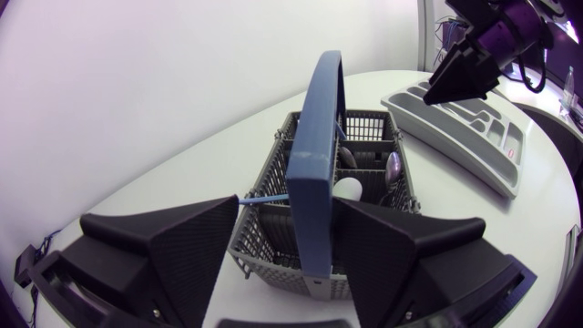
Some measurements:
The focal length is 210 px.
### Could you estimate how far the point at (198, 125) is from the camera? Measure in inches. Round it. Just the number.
21

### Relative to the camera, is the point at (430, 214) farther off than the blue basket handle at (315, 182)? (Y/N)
Y

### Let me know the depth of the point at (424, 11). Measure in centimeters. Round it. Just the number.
52

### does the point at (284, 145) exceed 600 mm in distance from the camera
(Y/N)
N

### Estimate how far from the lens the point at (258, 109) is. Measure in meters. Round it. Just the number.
0.61

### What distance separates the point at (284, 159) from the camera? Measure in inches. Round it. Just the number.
10

